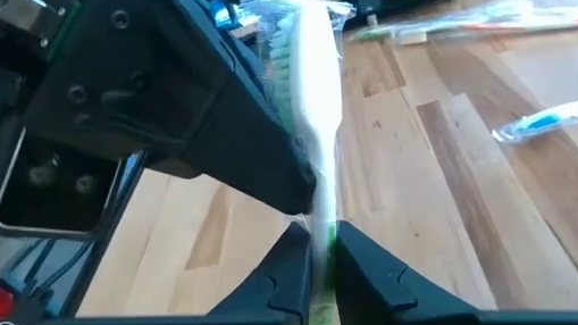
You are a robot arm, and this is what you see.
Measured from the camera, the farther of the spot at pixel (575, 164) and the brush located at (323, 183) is the spot at pixel (575, 164).
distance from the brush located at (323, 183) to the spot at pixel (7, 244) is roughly 73.1 centimeters
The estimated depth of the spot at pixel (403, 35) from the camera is 42.9 centimeters.
